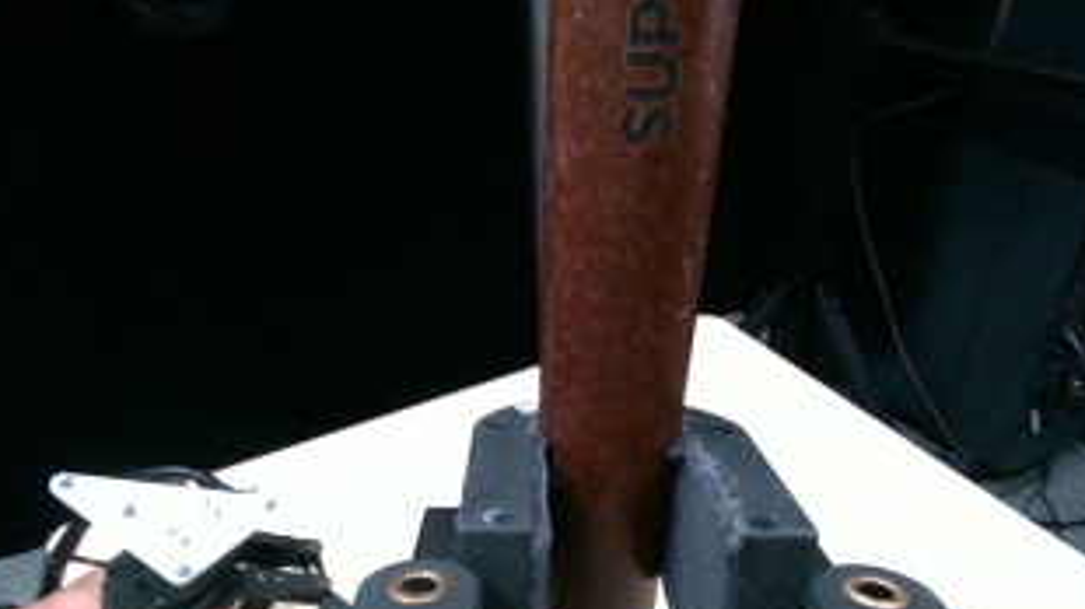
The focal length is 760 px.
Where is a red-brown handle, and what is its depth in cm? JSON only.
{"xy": [638, 40], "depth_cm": 6.8}
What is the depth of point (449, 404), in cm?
63.8
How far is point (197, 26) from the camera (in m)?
0.86
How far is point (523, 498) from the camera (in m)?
0.08
